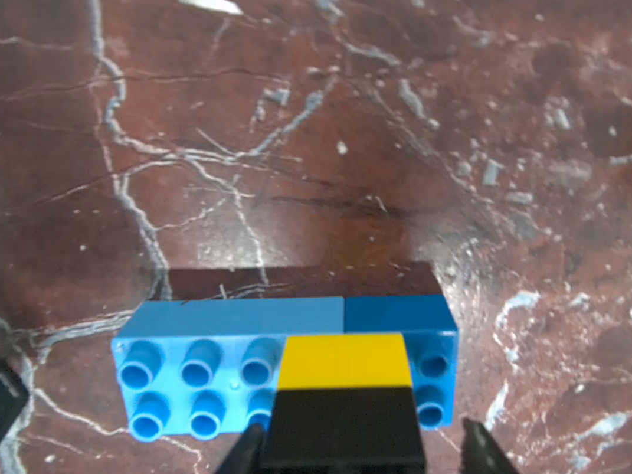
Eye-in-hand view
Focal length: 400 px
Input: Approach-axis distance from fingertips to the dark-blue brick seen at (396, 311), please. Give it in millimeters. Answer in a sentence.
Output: Along where the gripper points, the separation between its tips and the dark-blue brick seen at (396, 311) is 31 millimeters.
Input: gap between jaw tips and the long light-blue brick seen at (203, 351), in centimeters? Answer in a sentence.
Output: Right now, the long light-blue brick seen at (203, 351) is 4.8 centimeters from the gripper tips.
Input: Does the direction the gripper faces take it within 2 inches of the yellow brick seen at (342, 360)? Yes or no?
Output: yes
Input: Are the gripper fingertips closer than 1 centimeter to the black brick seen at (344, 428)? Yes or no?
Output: no
